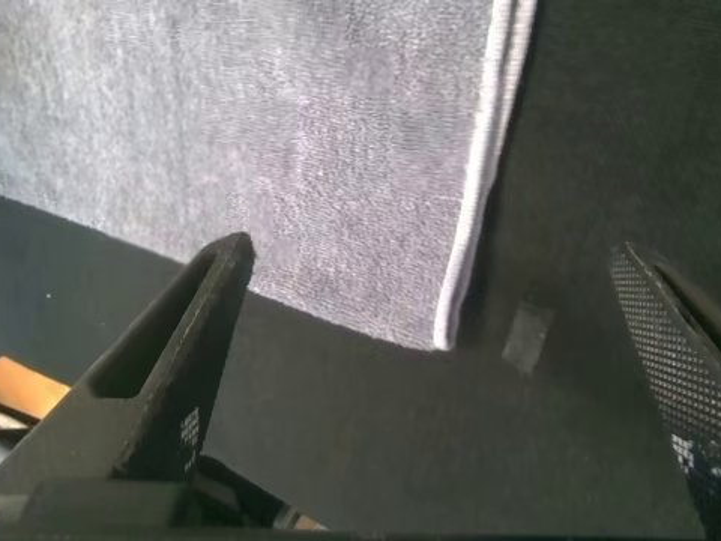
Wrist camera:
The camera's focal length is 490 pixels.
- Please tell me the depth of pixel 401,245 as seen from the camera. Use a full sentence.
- The range from the camera to pixel 401,245 is 20.7 cm.
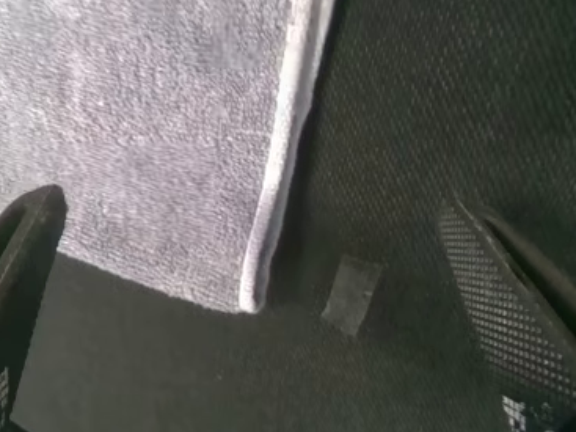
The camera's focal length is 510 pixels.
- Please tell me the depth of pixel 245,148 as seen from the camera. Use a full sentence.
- The range from the camera to pixel 245,148 is 16.7 cm.
